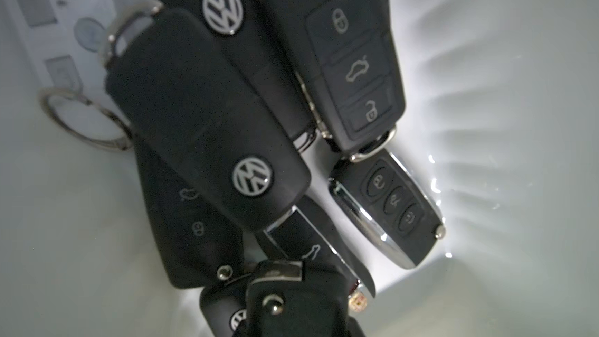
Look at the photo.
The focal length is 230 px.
> How broad is the black car key near column 374, row 190?
[A] 1.4 centimeters
[B] 2.9 centimeters
B
> Camera-to-black car key near column 374, row 190 range?
[A] 15.9 centimeters
[B] 9.6 centimeters
B
